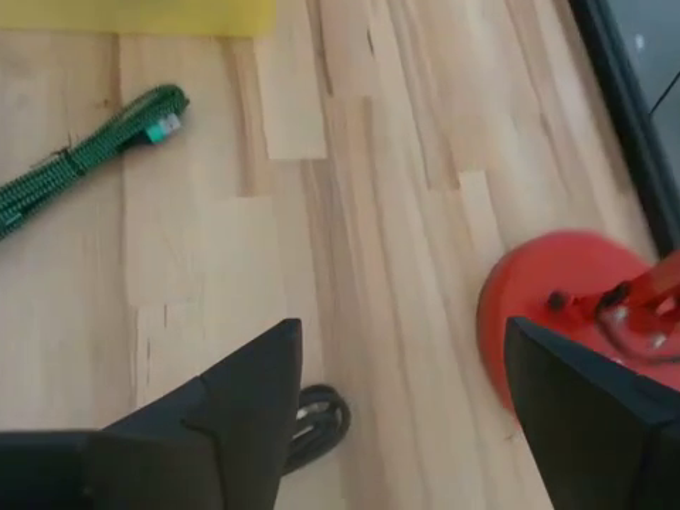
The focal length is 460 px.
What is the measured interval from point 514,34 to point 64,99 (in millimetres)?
357

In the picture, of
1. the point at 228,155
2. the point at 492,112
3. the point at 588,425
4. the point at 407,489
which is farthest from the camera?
the point at 492,112

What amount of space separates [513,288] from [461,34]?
227 millimetres

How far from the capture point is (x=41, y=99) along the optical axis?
0.306 metres

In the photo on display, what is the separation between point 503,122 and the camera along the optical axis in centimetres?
36.5

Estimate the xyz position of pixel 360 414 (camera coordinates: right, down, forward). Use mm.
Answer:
(13, 98, 280)

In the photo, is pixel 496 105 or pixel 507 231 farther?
pixel 496 105

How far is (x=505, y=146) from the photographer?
1.177 feet

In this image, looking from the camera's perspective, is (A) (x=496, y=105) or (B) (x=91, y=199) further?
(A) (x=496, y=105)

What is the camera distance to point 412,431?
282mm

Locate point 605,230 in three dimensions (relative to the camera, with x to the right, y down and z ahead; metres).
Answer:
(0.210, -0.020, 0.352)

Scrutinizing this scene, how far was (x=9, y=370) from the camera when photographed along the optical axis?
0.843 ft

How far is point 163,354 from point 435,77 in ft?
0.937

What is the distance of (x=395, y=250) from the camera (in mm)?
316

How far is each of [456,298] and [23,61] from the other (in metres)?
0.329

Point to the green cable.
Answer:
(57,176)

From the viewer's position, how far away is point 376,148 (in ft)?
1.108

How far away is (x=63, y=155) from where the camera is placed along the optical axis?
0.918 ft
